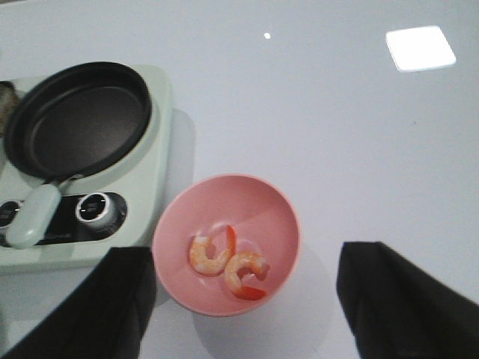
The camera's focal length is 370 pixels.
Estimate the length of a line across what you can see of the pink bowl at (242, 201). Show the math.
Actual size ~ 13.3 cm
Edge pixels: (176, 299), (277, 189)
Apparent size = sqrt((277 - 176)**2 + (299 - 189)**2) = 149 px
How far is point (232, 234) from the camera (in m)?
0.379
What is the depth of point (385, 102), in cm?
46.3
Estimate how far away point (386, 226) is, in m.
0.378
